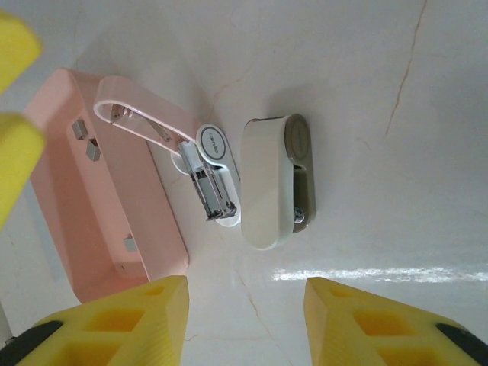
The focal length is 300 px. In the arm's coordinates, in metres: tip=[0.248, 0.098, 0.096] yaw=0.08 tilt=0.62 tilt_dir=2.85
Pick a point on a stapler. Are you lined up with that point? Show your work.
Stapler: pixel (213, 191)
Where the gripper would land, going straight down: (334, 212)
Offset right in the image ≈ -0.069 m
Offset up in the image ≈ 0.005 m
Image right, in the arm's axes = (cos(yaw), sin(yaw)) = (cos(0.08), sin(0.08)) = (0.997, 0.080)
Image up, in the arm's axes = (-sin(yaw), cos(yaw)) = (-0.080, 0.997)
Move = offset right × image right + offset up × image up = -0.069 × (0.997, 0.080) + 0.005 × (-0.080, 0.997) = (-0.069, -0.001) m
New position = tip + move = (0.248, 0.098) + (-0.069, -0.001) = (0.179, 0.097) m
Distance to move = √((-0.069)² + (-0.001)²) = 0.069 m
Lined up (within 0.02 m)? 0.069 ≥ 0.02, so no
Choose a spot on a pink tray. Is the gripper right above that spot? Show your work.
Pink tray: pixel (107, 200)
Where the gripper would land, going straight down: (334, 212)
Offset right in the image ≈ -0.217 m
Offset up in the image ≈ -0.033 m (measured parallel to the ground, though from here the point appears above the landing spot)
Image right, in the arm's axes = (cos(yaw), sin(yaw)) = (cos(0.08), sin(0.08)) = (0.997, 0.080)
Image up, in the arm's axes = (-sin(yaw), cos(yaw)) = (-0.080, 0.997)
Move = offset right × image right + offset up × image up = -0.217 × (0.997, 0.080) + (-0.033) × (-0.080, 0.997) = (-0.214, -0.050) m
New position = tip + move = (0.248, 0.098) + (-0.214, -0.050) = (0.034, 0.048) m
Distance to move = √((-0.214)² + (-0.050)²) = 0.220 m
Lined up (within 0.02 m)? 0.220 ≥ 0.02, so no
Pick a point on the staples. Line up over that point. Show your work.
Staples: pixel (79, 130)
Where the gripper would land, going straight down: (334, 212)
Offset right in the image ≈ -0.243 m
Offset up in the image ≈ 0.033 m
Image right, in the arm's axes = (cos(yaw), sin(yaw)) = (cos(0.08), sin(0.08)) = (0.997, 0.080)
Image up, in the arm's axes = (-sin(yaw), cos(yaw)) = (-0.080, 0.997)
Move = offset right × image right + offset up × image up = -0.243 × (0.997, 0.080) + 0.033 × (-0.080, 0.997) = (-0.245, 0.013) m
New position = tip + move = (0.248, 0.098) + (-0.245, 0.013) = (0.003, 0.111) m
Distance to move = √((-0.245)² + 0.013²) = 0.245 m
Lined up to begin with (within 0.02 m)? 0.245 ≥ 0.02, so no
